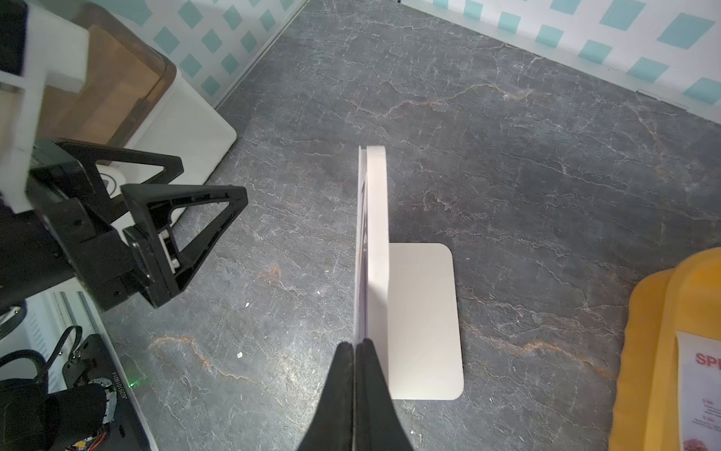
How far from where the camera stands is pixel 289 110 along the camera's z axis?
0.43 meters

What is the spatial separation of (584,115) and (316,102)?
1.218 feet

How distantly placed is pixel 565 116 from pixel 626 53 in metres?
0.11

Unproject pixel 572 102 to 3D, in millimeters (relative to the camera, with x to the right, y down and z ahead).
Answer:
(276, -137, 318)

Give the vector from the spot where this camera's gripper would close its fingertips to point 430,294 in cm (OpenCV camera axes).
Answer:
(8.8, 3.2, 20.1)

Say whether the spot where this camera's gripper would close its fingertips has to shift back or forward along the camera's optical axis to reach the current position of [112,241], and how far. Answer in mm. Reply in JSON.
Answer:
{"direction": "forward", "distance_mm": 44}

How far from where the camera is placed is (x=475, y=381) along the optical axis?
266 millimetres

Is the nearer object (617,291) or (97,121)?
(617,291)

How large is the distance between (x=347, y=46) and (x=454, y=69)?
7.37 inches

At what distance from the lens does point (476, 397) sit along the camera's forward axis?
0.26 meters

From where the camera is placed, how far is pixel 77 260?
0.421ft

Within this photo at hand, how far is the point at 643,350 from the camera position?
21.4 cm

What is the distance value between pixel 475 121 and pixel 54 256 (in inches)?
16.27

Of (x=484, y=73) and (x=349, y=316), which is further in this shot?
(x=484, y=73)

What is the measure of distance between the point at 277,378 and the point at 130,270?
23.4cm

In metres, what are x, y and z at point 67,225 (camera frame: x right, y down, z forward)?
(-0.140, 0.003, 0.123)

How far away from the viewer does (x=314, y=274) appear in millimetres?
342

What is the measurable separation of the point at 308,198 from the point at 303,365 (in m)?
0.21

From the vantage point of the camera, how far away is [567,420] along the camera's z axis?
0.790ft

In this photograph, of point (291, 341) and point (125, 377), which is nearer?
point (291, 341)

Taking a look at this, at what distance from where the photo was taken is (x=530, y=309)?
0.890ft

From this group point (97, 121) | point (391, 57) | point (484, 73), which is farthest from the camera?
point (391, 57)

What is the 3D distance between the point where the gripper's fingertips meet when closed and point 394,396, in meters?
0.23

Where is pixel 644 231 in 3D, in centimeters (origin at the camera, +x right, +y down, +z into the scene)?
(30.6, 1.3, 26.5)

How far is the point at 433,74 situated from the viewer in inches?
14.95

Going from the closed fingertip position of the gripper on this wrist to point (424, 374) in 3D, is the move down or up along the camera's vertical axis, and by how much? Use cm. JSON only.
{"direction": "down", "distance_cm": 10.7}

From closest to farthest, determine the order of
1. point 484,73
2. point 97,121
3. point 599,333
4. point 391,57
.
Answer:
point 599,333, point 97,121, point 484,73, point 391,57
